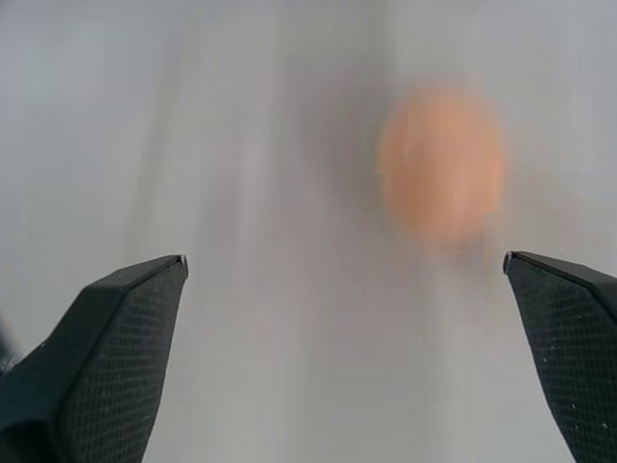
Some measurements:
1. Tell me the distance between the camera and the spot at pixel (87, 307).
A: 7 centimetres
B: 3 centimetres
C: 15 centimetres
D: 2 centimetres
A: 7 centimetres
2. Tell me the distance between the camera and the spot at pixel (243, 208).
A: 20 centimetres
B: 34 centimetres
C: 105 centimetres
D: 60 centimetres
A: 20 centimetres
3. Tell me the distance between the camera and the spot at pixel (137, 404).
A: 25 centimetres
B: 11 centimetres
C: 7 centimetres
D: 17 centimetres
C: 7 centimetres
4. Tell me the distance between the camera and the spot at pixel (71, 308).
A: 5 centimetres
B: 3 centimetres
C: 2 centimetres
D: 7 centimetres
D: 7 centimetres
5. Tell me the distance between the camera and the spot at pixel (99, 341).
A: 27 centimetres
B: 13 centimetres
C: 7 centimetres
C: 7 centimetres
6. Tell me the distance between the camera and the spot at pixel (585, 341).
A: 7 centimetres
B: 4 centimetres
A: 7 centimetres
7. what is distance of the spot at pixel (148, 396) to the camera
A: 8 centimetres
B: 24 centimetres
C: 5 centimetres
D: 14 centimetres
A: 8 centimetres
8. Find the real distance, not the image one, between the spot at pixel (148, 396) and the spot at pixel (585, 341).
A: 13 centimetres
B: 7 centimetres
B: 7 centimetres
